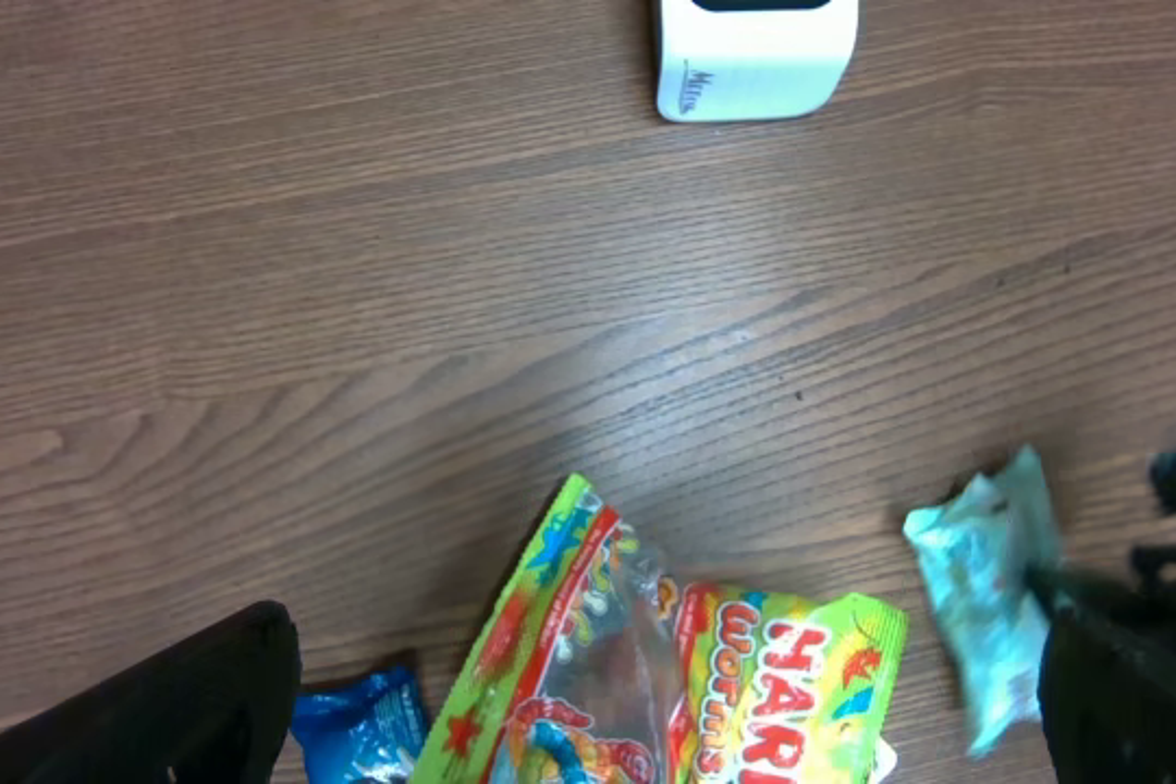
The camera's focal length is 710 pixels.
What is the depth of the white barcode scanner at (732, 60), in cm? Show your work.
Physical size ≈ 8.6 cm
Endpoints: (660, 60), (848, 60)
Size in the image = 848 - 660 = 188 px
Depth = focal length × physical size / size in the image = 710 × 8.6 / 188 = 32.5 cm
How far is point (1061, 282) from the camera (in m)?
0.380
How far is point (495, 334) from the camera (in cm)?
34.7
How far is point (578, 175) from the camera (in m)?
0.356
